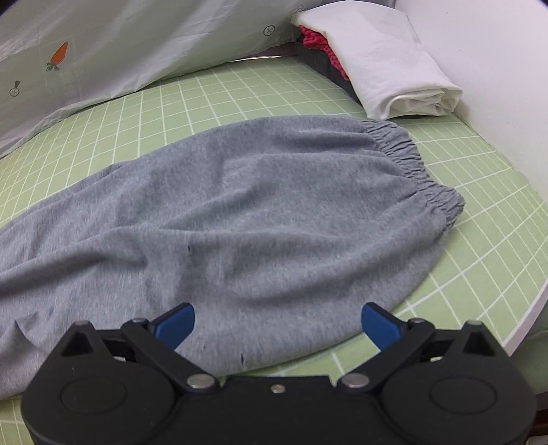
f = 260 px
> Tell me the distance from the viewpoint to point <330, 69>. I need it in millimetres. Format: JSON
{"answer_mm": 427}
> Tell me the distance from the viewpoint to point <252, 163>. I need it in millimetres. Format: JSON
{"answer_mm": 253}
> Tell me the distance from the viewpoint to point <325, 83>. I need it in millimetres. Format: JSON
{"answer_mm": 449}
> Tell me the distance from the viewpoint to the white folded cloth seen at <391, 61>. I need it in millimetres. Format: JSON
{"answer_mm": 333}
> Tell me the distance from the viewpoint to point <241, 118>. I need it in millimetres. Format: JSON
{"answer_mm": 353}
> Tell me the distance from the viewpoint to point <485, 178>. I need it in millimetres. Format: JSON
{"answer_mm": 302}
